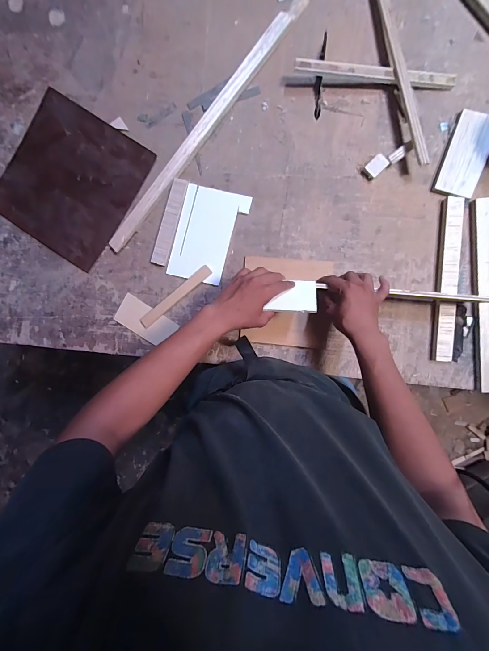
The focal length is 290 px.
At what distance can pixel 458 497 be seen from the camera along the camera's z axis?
1.097 ft

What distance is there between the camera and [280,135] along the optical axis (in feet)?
2.058

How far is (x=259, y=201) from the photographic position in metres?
0.636

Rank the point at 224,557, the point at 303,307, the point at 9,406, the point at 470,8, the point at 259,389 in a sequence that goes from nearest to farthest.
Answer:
the point at 224,557
the point at 259,389
the point at 303,307
the point at 470,8
the point at 9,406

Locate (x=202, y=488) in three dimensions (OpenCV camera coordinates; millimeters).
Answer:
(-32, 121, 219)

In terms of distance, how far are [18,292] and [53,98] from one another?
1.484 feet

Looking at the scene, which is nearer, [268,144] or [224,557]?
[224,557]

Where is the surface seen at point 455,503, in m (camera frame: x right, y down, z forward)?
(0.232, 0.196, 0.330)

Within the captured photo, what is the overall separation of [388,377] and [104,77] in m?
0.849

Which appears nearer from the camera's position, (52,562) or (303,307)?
(52,562)

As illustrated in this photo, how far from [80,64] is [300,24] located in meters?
0.489

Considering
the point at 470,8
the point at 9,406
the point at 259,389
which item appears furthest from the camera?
the point at 9,406

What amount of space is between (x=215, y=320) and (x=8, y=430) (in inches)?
74.37

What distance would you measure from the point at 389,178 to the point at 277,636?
71.6cm

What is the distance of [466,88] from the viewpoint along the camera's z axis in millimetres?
597

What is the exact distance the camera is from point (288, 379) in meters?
0.430

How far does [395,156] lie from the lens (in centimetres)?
59.8

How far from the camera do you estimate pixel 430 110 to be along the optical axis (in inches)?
23.83

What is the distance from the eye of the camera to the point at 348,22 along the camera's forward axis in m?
0.616

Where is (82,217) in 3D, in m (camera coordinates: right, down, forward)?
(-0.368, -0.247, 0.663)

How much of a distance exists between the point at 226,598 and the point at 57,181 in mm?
813

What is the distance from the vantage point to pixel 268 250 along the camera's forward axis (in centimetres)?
64.2

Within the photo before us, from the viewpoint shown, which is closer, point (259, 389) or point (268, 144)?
point (259, 389)
